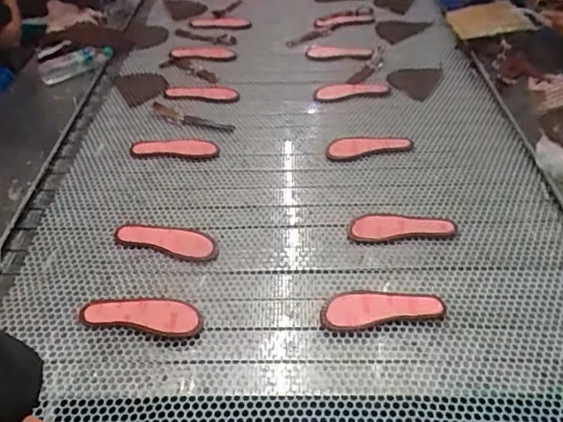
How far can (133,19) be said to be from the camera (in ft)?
6.69

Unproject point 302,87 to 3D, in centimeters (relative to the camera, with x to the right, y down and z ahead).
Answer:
(5.8, -33.8, 143.9)

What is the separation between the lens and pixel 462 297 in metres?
0.99

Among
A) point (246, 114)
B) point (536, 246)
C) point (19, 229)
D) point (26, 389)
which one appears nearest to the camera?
point (26, 389)

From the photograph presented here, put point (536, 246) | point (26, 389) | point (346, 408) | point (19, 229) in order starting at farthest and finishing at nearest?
point (19, 229), point (536, 246), point (346, 408), point (26, 389)

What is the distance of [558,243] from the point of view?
104.0 centimetres

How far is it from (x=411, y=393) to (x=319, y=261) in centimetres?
31.9

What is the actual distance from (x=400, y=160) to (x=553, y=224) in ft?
1.15

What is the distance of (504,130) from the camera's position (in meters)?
1.34

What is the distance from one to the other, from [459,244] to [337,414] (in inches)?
16.81

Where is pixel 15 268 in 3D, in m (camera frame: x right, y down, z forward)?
(-0.536, 0.116, 1.057)

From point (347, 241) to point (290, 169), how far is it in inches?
10.85

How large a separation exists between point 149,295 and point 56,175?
48.0 centimetres

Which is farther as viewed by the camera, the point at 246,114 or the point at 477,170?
the point at 246,114

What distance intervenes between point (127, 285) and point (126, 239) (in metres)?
0.12

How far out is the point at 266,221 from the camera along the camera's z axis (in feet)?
3.78

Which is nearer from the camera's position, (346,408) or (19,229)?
(346,408)

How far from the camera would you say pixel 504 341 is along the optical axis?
914 millimetres

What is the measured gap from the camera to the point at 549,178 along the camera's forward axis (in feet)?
3.78

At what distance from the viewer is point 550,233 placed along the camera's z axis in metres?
1.06

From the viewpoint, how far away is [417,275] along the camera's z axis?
101.9 cm

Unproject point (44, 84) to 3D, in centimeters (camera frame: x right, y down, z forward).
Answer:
(-73.0, -39.0, 161.2)

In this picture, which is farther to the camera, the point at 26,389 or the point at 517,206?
the point at 517,206
